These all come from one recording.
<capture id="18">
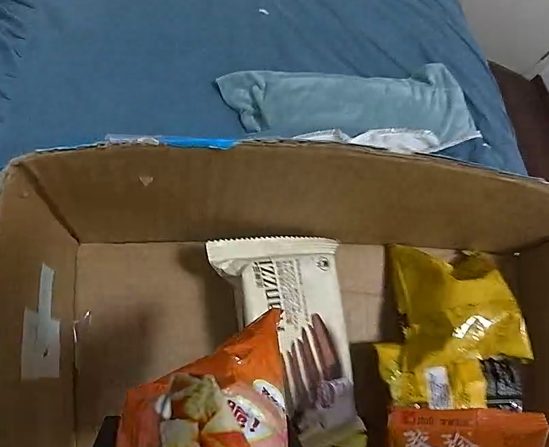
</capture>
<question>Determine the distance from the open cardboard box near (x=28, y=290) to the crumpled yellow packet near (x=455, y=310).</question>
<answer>21.9 cm.</answer>
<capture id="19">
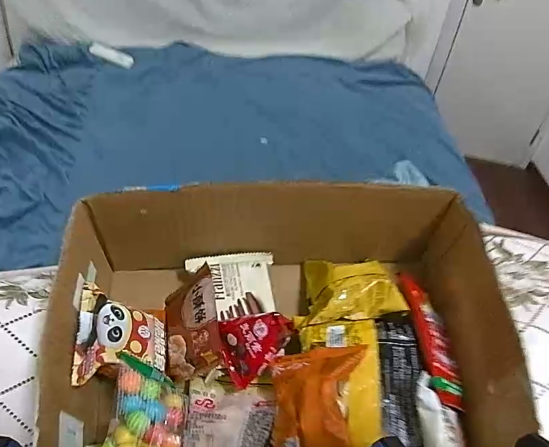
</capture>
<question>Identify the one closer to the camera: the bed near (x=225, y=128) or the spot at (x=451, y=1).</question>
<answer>The bed near (x=225, y=128).</answer>
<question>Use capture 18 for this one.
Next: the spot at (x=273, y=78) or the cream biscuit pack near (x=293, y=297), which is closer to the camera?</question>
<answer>The cream biscuit pack near (x=293, y=297).</answer>
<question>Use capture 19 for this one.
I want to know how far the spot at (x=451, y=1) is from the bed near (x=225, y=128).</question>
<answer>117.3 cm.</answer>
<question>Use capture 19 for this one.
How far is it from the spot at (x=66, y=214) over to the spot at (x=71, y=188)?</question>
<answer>8.6 cm.</answer>
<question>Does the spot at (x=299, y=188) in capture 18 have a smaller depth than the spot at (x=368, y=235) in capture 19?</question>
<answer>Yep.</answer>
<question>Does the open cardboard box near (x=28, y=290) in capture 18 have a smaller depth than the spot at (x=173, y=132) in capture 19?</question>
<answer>Yep.</answer>
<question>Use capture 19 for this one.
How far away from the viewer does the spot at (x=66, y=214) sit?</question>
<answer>86.9 cm.</answer>
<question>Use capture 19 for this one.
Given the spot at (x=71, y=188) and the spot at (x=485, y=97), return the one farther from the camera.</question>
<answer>The spot at (x=485, y=97).</answer>
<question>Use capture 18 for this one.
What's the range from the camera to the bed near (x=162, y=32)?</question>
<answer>76.2 cm.</answer>
